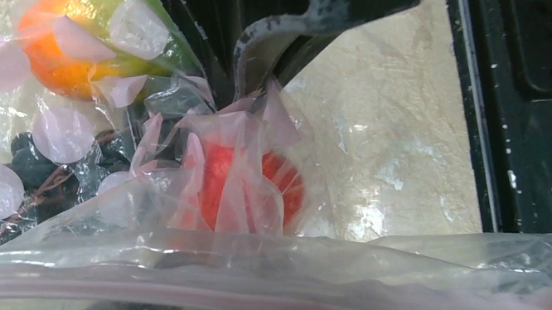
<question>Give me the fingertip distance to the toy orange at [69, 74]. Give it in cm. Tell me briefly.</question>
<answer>The Euclidean distance from the gripper fingertips to the toy orange at [69, 74] is 10.9 cm.</answer>
